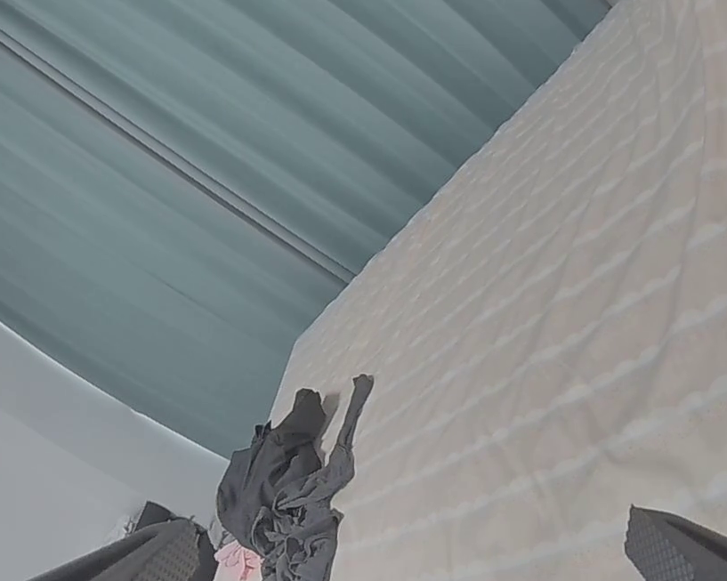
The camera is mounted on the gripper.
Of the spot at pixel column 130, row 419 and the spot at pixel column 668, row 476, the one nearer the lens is the spot at pixel column 668, row 476.
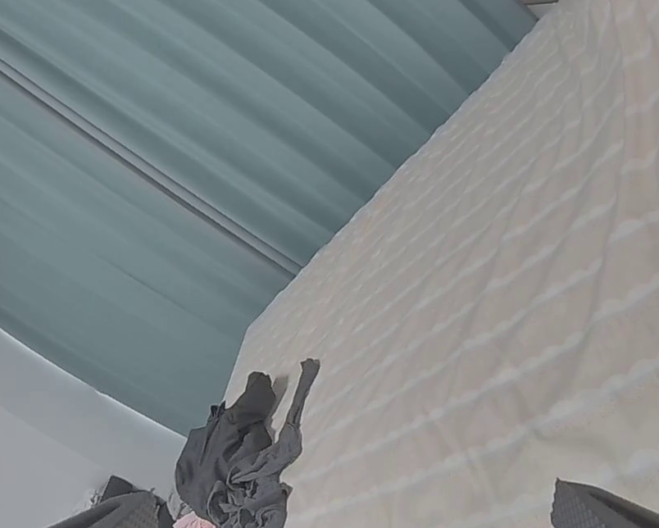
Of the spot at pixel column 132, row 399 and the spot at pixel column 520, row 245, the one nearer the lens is the spot at pixel column 520, row 245.
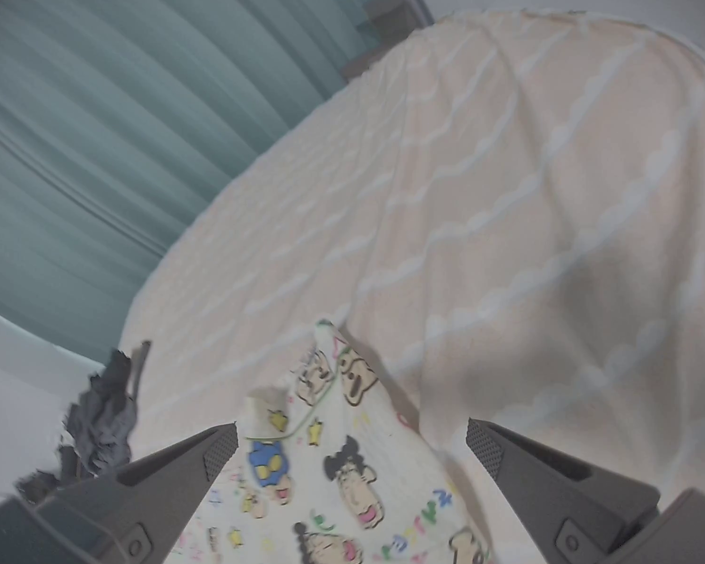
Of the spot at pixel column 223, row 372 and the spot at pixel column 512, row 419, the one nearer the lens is the spot at pixel column 512, row 419.
